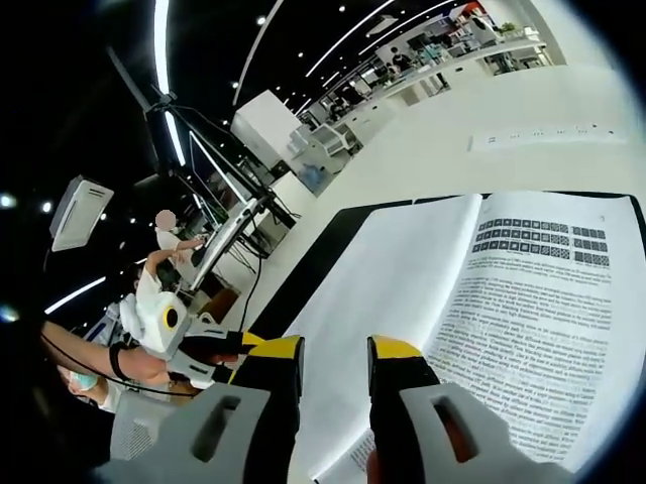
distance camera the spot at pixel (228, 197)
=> 54.3 cm
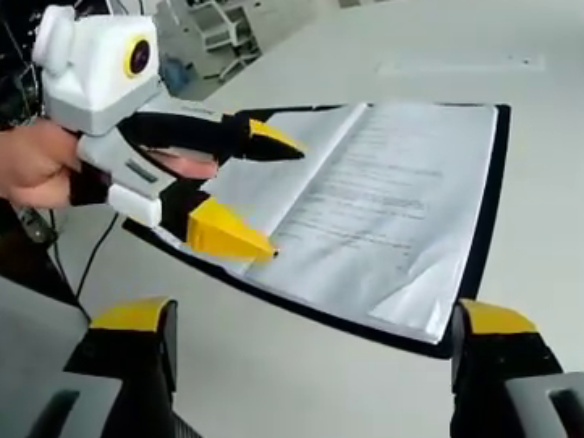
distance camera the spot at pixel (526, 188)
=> 26.3 cm
